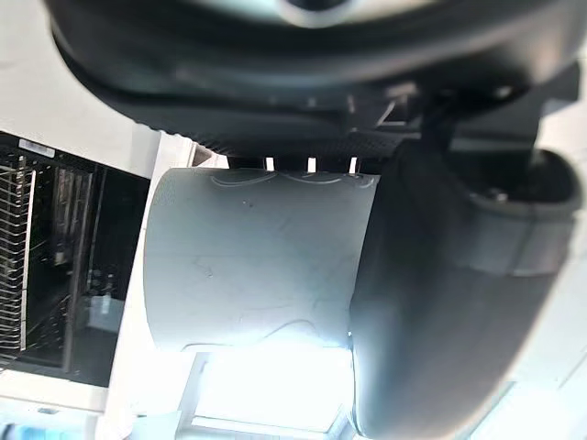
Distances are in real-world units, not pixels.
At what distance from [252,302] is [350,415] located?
41mm

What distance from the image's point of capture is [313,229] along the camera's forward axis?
0.251 ft

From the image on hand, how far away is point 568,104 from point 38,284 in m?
0.849

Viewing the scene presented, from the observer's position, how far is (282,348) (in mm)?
79

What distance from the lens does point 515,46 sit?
38 millimetres

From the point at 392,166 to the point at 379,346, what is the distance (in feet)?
0.129

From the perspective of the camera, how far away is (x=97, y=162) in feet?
1.707

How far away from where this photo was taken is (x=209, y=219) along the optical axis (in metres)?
0.078

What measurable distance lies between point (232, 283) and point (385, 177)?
0.049m

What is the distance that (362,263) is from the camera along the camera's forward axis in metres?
0.069

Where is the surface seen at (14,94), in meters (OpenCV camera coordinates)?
(-0.502, -0.238, 0.454)

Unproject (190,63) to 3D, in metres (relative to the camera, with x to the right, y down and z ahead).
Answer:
(-0.018, -0.027, 0.043)

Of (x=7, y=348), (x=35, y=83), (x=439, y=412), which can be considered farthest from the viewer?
(x=7, y=348)

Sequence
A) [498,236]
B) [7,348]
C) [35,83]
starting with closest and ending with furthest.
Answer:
[498,236], [35,83], [7,348]

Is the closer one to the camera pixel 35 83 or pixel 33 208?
pixel 35 83

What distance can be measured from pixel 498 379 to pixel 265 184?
0.240ft

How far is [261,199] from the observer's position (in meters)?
0.081

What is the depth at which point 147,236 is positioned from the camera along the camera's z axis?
0.078 meters

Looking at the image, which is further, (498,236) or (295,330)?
(295,330)

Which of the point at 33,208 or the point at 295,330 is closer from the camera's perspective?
the point at 295,330

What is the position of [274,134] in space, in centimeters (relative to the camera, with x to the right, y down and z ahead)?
(-0.7, -2.3, 6.4)

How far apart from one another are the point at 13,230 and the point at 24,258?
0.065 meters

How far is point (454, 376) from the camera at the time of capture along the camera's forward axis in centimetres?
5.4
